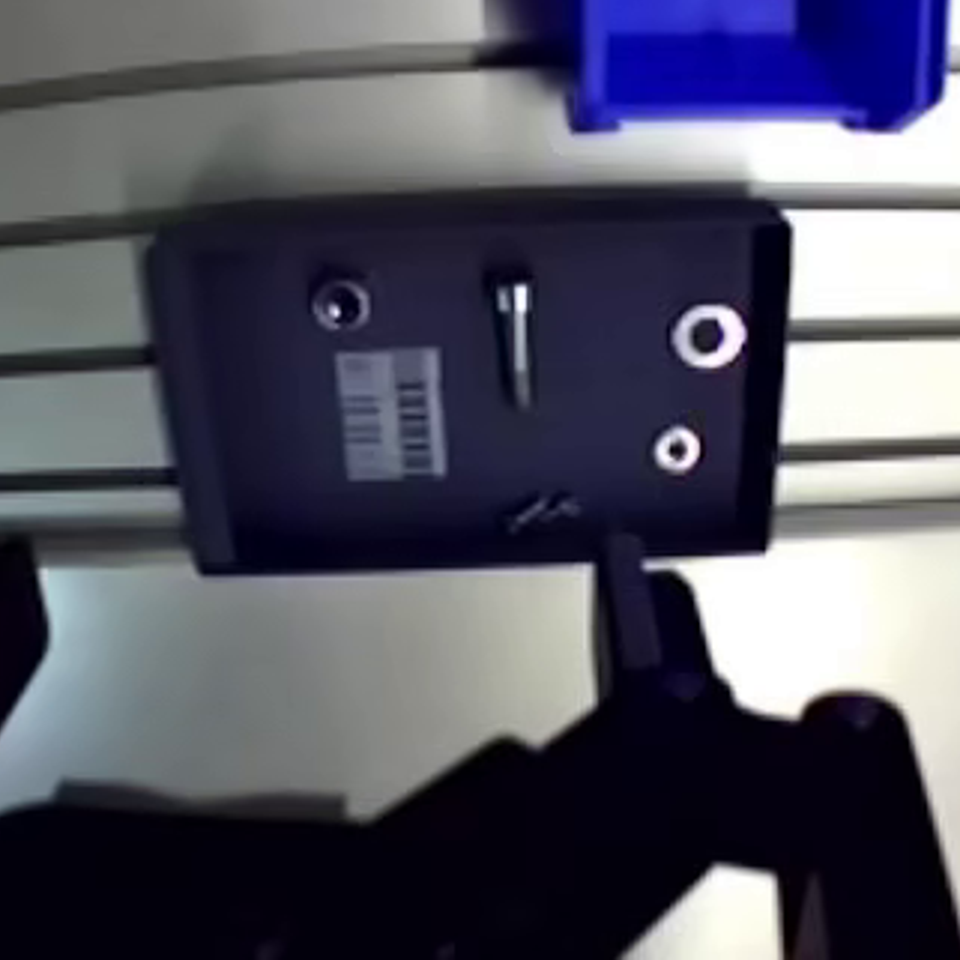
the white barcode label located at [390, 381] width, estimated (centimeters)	3.5
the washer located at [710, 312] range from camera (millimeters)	390
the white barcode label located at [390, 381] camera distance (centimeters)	40.1
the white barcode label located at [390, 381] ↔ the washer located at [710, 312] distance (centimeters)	11.4
